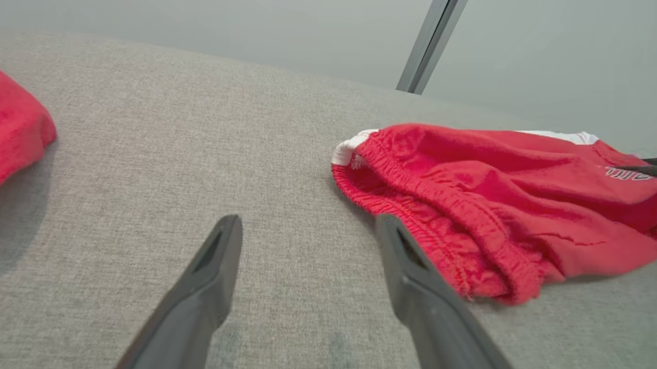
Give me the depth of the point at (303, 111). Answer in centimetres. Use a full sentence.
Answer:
In camera coordinates, the point at (303, 111) has a depth of 25.6 centimetres.
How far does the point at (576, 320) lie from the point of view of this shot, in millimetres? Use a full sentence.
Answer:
The point at (576, 320) lies at roughly 182 millimetres from the camera.
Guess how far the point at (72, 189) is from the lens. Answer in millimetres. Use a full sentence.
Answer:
The point at (72, 189) sits 155 millimetres from the camera.
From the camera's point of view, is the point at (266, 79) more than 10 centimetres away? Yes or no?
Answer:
yes
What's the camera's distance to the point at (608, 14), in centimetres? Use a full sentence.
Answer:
The point at (608, 14) sits 56.0 centimetres from the camera.
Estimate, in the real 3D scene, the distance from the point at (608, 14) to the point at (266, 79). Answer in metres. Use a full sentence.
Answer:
Between the point at (608, 14) and the point at (266, 79), the distance is 0.630 metres.
